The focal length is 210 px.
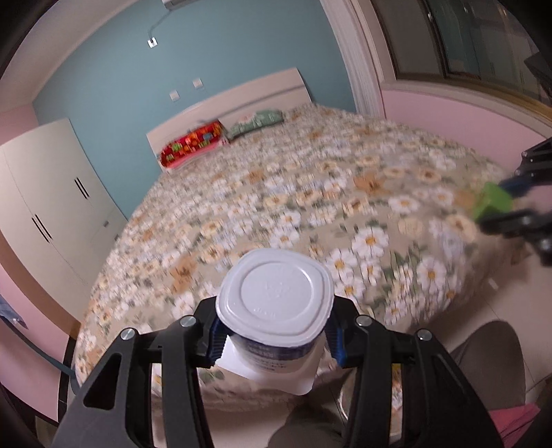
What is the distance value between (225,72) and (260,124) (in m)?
0.80

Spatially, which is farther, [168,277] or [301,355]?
[168,277]

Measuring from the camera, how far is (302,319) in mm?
70

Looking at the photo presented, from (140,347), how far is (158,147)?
7.936ft

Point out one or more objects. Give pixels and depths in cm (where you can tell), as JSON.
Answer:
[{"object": "white yogurt cup", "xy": [276, 296], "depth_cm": 7.7}, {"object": "green block", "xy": [491, 203]}]

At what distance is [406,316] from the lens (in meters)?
0.32

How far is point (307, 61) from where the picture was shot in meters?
1.73

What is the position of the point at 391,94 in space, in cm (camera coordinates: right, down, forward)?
(106.7, -127.2, 148.2)

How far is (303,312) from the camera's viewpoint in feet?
0.24

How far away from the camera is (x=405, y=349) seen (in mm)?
61

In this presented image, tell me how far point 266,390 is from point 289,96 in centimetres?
233.5

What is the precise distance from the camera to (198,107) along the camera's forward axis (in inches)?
71.20

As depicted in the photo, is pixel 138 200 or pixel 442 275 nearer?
pixel 442 275

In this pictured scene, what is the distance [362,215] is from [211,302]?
1.513 feet

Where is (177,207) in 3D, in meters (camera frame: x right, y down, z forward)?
(-0.534, -0.114, 1.021)

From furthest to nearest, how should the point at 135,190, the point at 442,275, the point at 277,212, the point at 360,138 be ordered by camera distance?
the point at 135,190, the point at 360,138, the point at 277,212, the point at 442,275

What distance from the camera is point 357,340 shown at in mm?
69

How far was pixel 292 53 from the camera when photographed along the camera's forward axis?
5.436 feet
